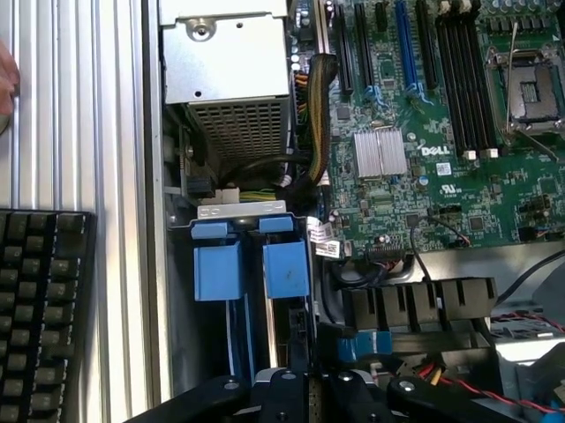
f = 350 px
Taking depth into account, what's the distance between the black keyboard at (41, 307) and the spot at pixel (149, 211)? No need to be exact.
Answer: 202 millimetres
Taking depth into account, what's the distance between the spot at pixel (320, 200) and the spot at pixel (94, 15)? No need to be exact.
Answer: 317 millimetres
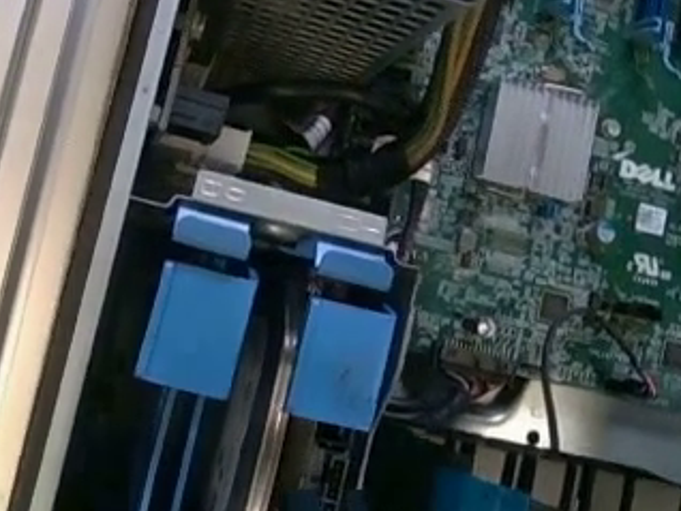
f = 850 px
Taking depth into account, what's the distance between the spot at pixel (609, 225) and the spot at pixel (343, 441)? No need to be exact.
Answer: 192 millimetres
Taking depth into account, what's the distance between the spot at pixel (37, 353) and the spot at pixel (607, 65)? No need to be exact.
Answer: 258 millimetres
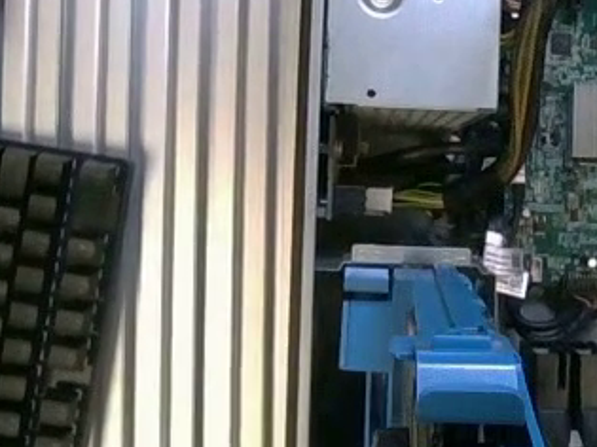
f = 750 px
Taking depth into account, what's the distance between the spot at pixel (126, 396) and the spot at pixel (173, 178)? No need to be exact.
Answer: 128 millimetres
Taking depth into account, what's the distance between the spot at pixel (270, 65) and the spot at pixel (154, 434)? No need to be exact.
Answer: 223 millimetres
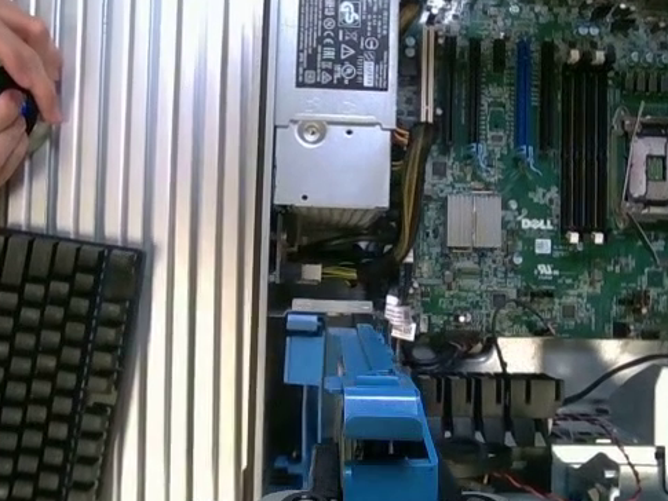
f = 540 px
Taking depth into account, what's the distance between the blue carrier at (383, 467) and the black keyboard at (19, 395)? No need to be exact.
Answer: 395 millimetres
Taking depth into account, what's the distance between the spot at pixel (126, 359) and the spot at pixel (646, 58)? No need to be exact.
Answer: 489 millimetres
